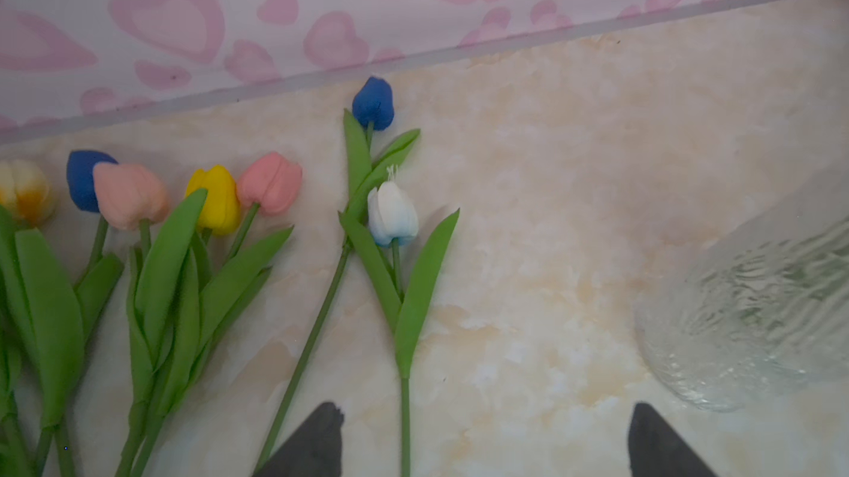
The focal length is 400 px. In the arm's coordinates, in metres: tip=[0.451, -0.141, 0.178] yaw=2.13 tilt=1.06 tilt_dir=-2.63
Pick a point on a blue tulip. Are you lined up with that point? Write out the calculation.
Blue tulip: pixel (373, 103)
Spot straight below the gripper: (456, 462)
Error right in the image ~ -0.072 m
Error up in the image ~ 0.228 m
Image right, in the arm's axes = (cos(yaw), sin(yaw)) = (cos(2.13), sin(2.13)) = (-0.531, 0.848)
Image up, in the arm's axes = (-sin(yaw), cos(yaw)) = (-0.848, -0.531)
Move = error right * image right + error up * image up = -0.072 * (-0.531, 0.848) + 0.228 * (-0.848, -0.531) = (-0.155, -0.182) m
Goal = tip + move = (0.451, -0.141) + (-0.155, -0.182) = (0.296, -0.323) m
Distance to move = sqrt((-0.155)**2 + (-0.182)**2) = 0.239 m
Lined up (within 0.02 m)? 0.239 >= 0.02, so no
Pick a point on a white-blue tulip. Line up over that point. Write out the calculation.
White-blue tulip: pixel (393, 214)
Spot straight below the gripper: (456, 462)
Error right in the image ~ -0.046 m
Error up in the image ~ 0.132 m
Image right, in the arm's axes = (cos(yaw), sin(yaw)) = (cos(2.13), sin(2.13)) = (-0.531, 0.848)
Image up, in the arm's axes = (-sin(yaw), cos(yaw)) = (-0.848, -0.531)
Move = error right * image right + error up * image up = -0.046 * (-0.531, 0.848) + 0.132 * (-0.848, -0.531) = (-0.088, -0.109) m
Goal = tip + move = (0.451, -0.141) + (-0.088, -0.109) = (0.363, -0.250) m
Distance to move = sqrt((-0.088)**2 + (-0.109)**2) = 0.140 m
Lined up before the move (within 0.02 m)? 0.140 >= 0.02, so no
